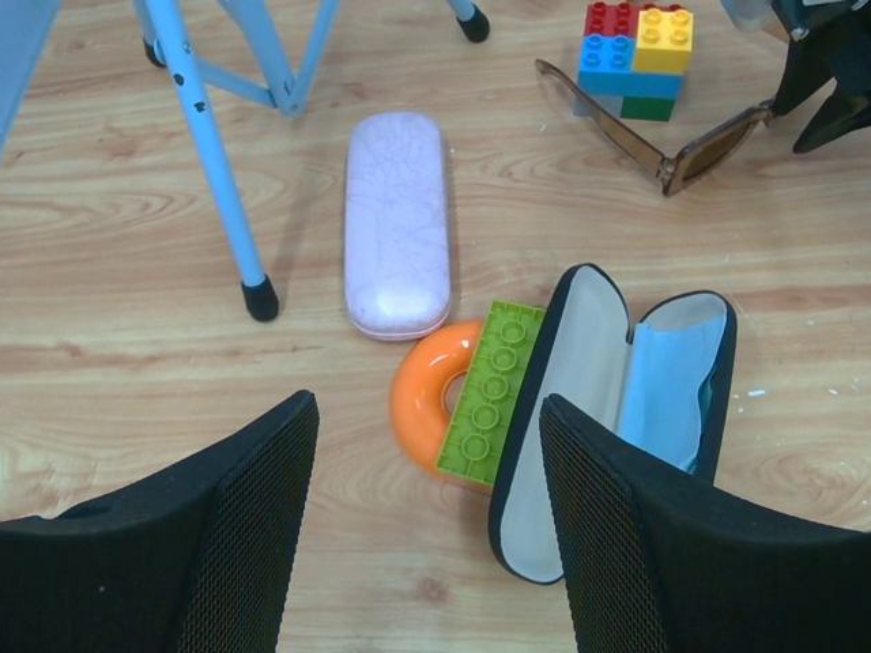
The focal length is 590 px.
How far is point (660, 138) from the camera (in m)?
0.39
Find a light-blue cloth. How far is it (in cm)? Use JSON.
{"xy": [671, 381], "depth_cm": 29.0}
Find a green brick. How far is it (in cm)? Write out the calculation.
Pixel: (494, 393)
Edges: (463, 479), (515, 304)
Size in the image = √((515 − 463)² + (479 − 304)²) = 183 px
True size ≈ 9.7 cm
Distance = focal length × true size ÷ size in the image = 590 × 9.7 ÷ 183 = 31.3 cm
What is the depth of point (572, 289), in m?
0.29
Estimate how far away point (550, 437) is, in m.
0.13
